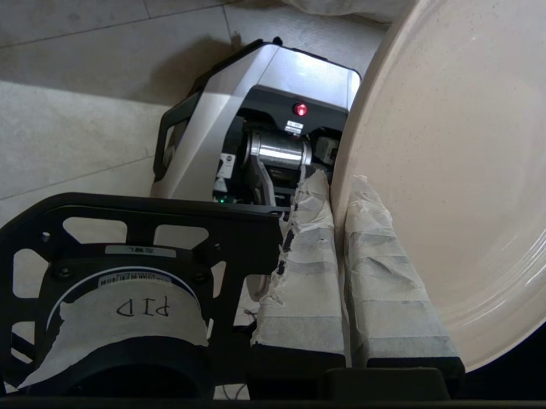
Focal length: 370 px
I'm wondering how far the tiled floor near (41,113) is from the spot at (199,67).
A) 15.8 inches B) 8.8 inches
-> A
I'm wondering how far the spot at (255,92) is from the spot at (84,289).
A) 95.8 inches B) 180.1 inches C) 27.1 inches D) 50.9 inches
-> C
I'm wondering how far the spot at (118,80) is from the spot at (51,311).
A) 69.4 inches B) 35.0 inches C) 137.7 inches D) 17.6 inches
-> B
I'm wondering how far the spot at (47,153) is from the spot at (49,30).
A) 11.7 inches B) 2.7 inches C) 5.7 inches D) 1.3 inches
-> A
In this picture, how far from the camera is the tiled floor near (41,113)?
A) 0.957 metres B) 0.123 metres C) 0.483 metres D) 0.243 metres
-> A
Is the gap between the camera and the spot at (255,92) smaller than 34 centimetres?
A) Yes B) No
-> B
